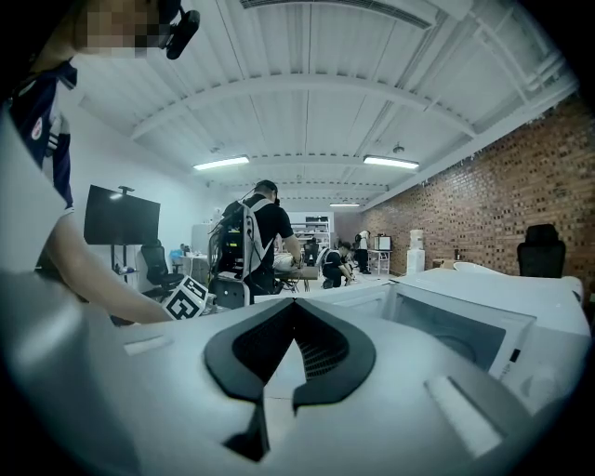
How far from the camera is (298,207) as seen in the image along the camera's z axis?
4.582m

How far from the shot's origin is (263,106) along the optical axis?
154.4 centimetres

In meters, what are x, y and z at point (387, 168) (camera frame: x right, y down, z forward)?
(2.269, -1.646, 3.037)

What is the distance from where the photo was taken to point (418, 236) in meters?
2.587

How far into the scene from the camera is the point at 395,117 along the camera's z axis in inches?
59.99

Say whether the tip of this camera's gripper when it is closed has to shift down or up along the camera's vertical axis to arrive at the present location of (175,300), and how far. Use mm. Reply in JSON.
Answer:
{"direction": "down", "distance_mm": 73}

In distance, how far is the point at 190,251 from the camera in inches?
100.82

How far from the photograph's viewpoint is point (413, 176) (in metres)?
2.868

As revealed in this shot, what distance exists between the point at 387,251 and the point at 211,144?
17.235 feet

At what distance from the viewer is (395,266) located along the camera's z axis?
3678 millimetres

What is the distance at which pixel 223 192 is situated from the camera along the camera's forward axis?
177.25 inches

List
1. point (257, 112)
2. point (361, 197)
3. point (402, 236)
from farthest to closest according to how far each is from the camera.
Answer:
point (361, 197)
point (402, 236)
point (257, 112)

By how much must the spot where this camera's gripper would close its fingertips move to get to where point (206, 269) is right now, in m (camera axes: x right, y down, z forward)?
(-1.865, 0.683, 2.448)

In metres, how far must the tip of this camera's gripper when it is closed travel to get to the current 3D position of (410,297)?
0.351

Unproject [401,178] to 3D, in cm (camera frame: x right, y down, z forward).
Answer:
(296.5, -159.3, 335.2)

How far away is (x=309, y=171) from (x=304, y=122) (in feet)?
5.419

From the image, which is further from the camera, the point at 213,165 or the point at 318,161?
the point at 318,161

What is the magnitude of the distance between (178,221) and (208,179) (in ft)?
5.466

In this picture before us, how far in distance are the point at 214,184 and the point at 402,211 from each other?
5.773 m

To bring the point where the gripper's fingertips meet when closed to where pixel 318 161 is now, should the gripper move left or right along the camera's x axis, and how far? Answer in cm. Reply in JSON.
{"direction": "right", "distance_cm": 45.2}

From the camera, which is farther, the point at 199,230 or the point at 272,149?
the point at 199,230

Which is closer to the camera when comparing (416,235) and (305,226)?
(416,235)

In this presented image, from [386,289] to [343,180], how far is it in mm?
4183

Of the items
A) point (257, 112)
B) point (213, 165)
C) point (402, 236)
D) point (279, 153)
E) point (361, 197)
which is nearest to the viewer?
point (257, 112)

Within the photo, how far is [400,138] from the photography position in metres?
1.943

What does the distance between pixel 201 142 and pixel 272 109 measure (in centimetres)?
158.8

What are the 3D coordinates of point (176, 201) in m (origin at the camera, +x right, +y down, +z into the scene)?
(-2.846, -0.754, 2.643)
